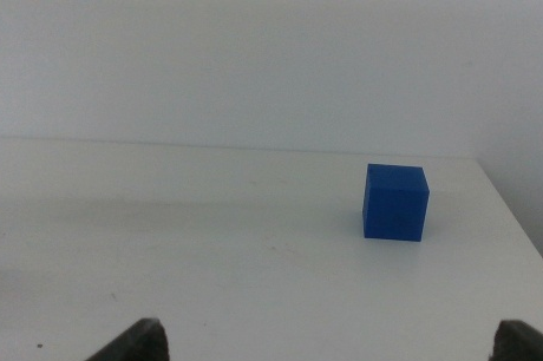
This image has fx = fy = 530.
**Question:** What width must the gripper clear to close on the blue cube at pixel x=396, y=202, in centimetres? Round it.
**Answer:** I'd put it at 5 cm.

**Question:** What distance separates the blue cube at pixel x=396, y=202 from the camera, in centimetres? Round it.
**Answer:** Somewhere near 45 cm.

